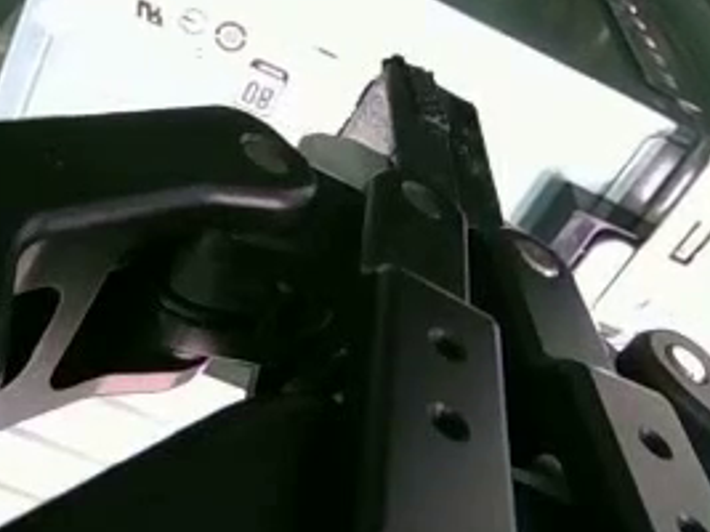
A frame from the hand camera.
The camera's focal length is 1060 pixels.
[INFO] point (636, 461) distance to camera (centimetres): 8.8
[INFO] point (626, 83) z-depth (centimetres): 22.6
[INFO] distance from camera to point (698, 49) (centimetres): 26.7
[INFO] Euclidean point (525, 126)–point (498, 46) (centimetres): 1.9
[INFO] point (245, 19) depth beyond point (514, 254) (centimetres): 9.0
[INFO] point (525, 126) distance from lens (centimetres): 22.3
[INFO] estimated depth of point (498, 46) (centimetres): 21.3
